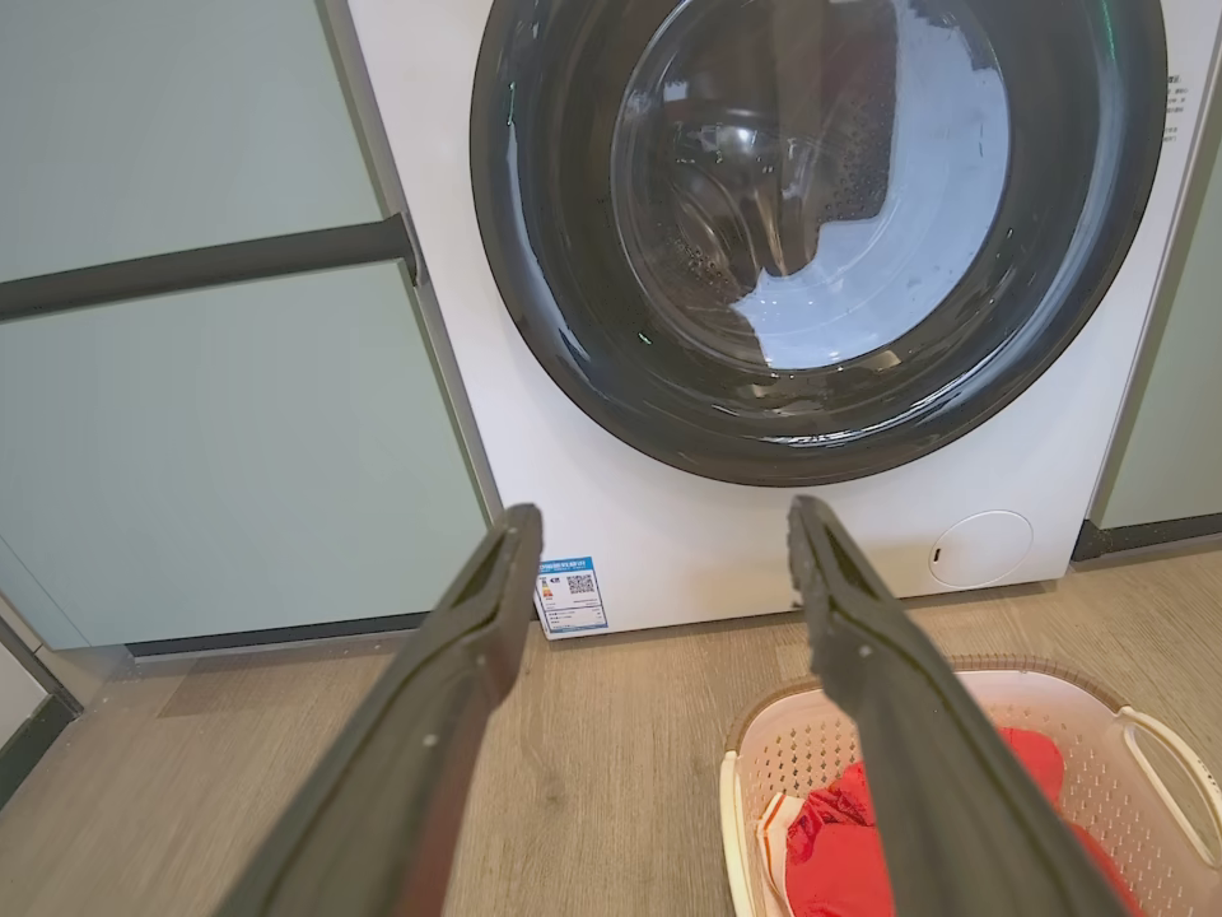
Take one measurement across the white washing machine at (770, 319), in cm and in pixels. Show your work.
Real span ≈ 60.5 cm
Edges: (443, 319), (1146, 319)
Span in pixels = 1146 - 443 = 703 px
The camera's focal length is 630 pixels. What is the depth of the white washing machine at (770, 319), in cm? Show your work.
Depth = focal length * real span / span in pixels = 630 * 60.5 / 703 = 54.2 cm
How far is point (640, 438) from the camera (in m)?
0.539
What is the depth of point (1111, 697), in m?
0.451
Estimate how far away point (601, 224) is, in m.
0.476
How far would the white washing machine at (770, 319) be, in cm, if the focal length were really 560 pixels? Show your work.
Depth = focal length * real span / span in pixels = 560 * 60.5 / 703 = 48.2 cm
